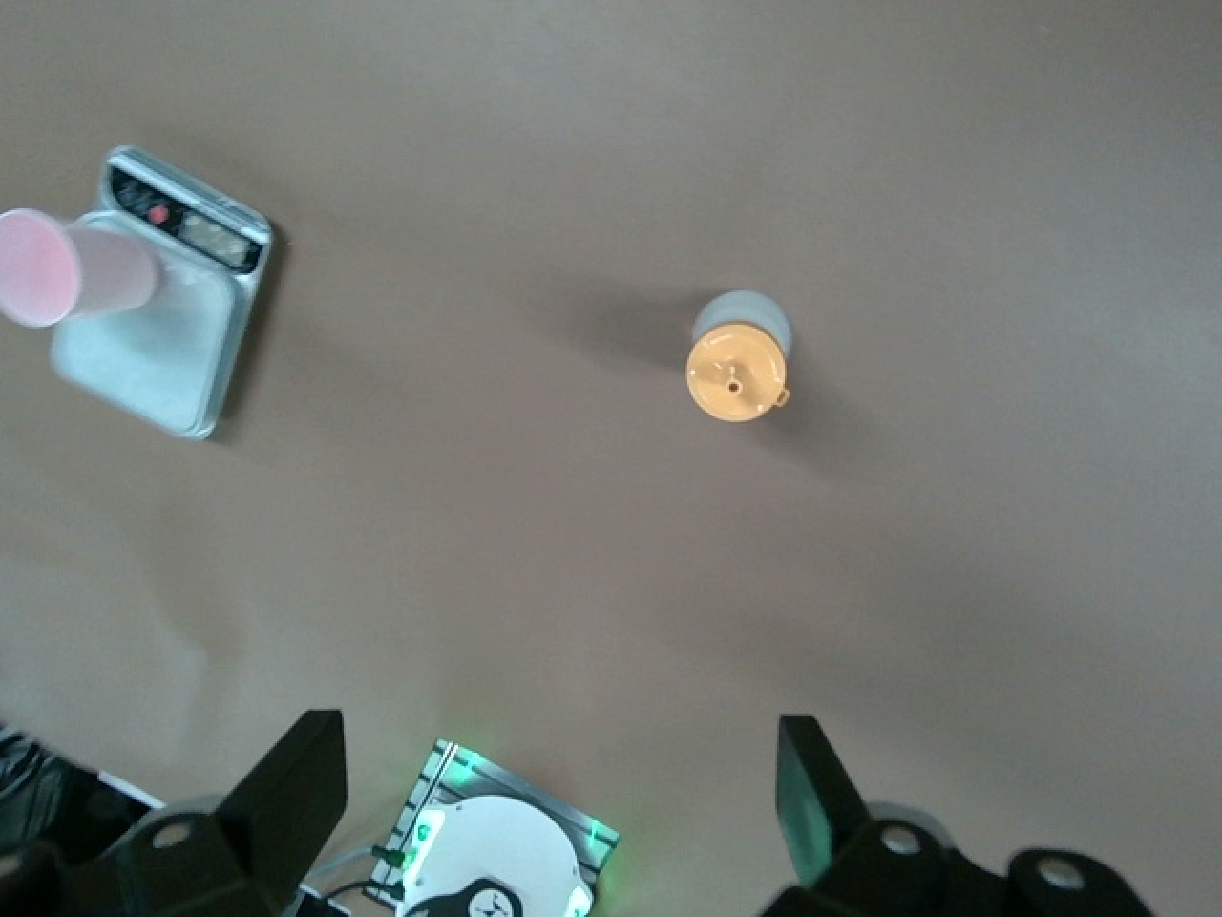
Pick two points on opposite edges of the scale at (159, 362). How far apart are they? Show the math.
Real size ≈ 20.1 cm
Edge pixels: (120, 408), (193, 178)
Size in the image = √((193 − 120)² + (408 − 178)²) = 241 px
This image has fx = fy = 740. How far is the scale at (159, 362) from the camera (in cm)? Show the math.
Distance = focal length × real size ÷ size in the image = 740 × 20.1 ÷ 241 = 61.7 cm
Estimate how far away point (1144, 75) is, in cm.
45.6
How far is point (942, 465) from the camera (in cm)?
54.4
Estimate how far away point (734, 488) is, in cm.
57.8
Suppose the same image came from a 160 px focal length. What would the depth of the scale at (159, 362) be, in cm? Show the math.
Distance = focal length × real size ÷ size in the image = 160 × 20.1 ÷ 241 = 13.3 cm
